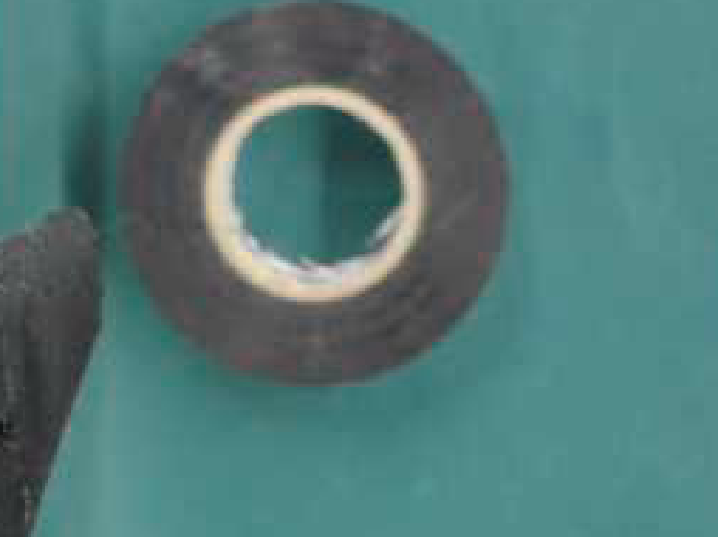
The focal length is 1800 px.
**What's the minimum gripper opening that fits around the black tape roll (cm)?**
6.6 cm.

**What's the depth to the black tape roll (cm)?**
31.2 cm.

